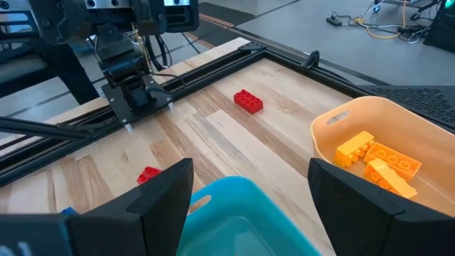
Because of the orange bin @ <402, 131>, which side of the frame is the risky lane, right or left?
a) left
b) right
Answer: b
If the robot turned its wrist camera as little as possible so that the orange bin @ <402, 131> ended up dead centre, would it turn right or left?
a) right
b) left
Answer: a
